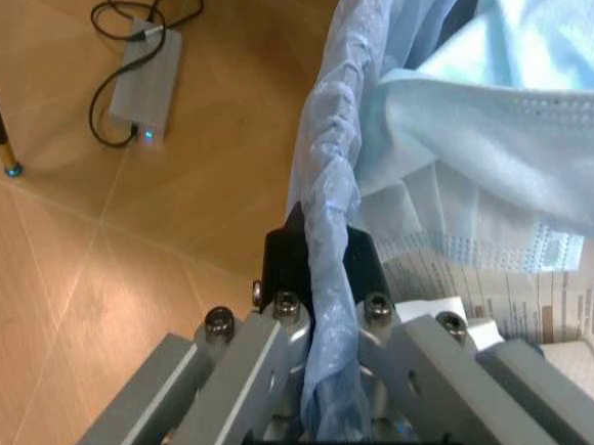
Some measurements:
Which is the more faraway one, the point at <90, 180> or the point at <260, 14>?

The point at <260, 14>

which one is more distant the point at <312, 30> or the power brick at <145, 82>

The point at <312, 30>

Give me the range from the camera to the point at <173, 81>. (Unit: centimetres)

Around 91.6 cm

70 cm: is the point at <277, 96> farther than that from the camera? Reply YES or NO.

YES

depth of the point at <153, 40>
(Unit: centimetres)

Around 92.1 cm

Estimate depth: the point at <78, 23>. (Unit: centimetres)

Around 91.2 cm

